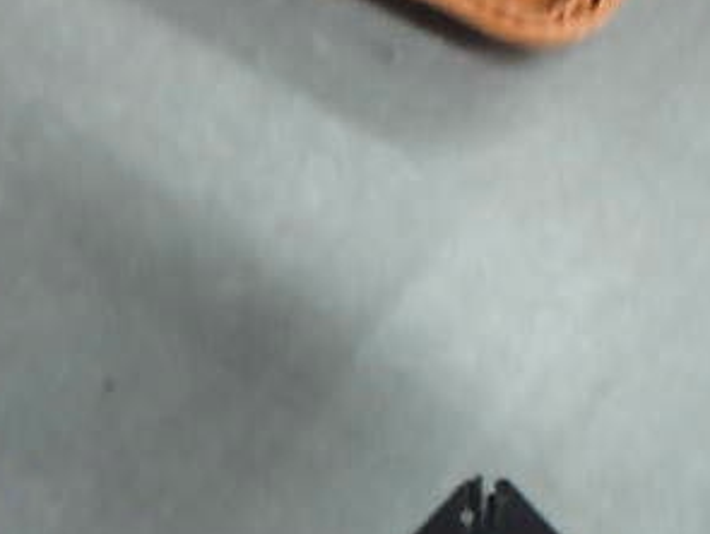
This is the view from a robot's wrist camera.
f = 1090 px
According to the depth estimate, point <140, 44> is 53.1 centimeters from the camera.
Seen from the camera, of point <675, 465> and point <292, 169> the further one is point <292, 169>.
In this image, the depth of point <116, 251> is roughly 49.4 centimeters.
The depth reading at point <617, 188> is 46.8 centimeters.
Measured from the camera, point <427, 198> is 48.0 centimeters away.
